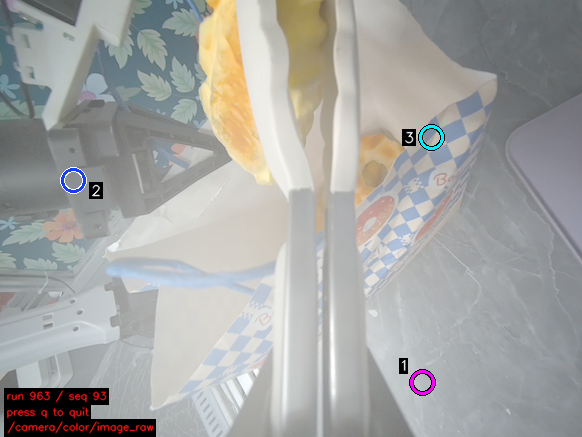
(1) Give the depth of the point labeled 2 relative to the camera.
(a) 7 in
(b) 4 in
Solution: (a) 7 in
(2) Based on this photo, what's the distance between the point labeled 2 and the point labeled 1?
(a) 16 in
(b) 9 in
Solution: (a) 16 in
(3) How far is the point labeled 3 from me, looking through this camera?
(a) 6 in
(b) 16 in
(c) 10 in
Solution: (a) 6 in
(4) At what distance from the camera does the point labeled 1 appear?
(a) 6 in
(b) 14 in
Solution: (b) 14 in
